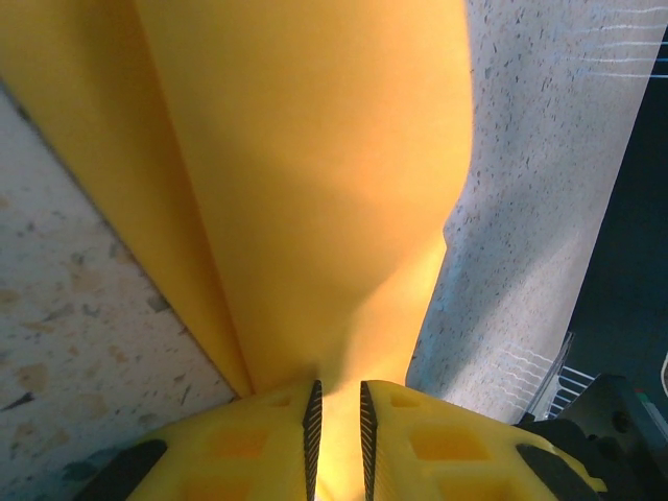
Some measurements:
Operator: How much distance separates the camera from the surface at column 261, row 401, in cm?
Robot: 7.7cm
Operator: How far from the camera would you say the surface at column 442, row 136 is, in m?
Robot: 0.108m
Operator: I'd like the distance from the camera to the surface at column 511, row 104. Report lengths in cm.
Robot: 14.7cm
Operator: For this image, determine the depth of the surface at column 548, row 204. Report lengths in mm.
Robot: 242mm
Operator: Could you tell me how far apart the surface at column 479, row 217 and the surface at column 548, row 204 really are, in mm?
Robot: 113mm
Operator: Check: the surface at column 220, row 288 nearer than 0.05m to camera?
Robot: no
